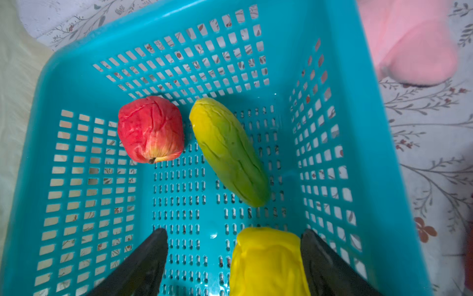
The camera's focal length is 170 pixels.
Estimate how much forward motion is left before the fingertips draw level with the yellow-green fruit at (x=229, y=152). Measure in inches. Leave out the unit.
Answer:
2.6
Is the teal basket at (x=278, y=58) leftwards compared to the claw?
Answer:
No.
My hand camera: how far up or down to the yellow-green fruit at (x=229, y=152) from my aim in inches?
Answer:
up 0.6
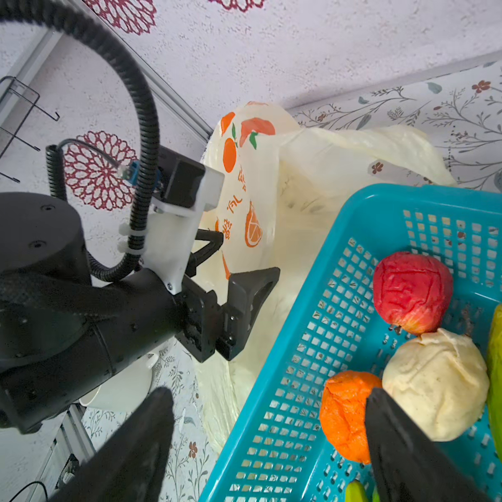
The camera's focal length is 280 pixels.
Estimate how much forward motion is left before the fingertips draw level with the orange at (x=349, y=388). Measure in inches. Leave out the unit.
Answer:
4.3
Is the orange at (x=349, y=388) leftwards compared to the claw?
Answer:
No.
